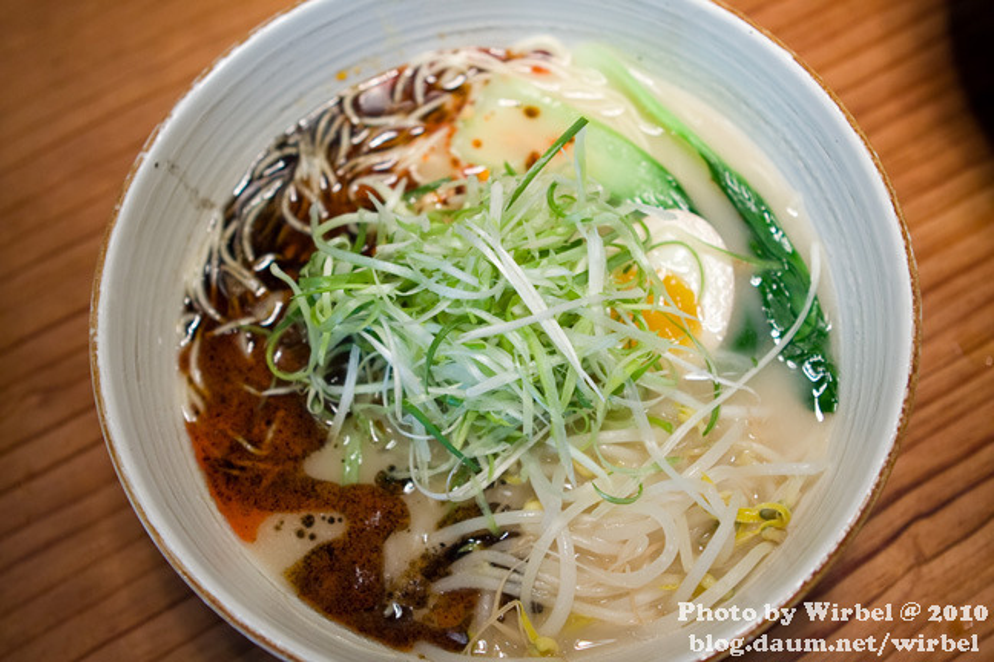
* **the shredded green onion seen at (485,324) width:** 0.091 meters.
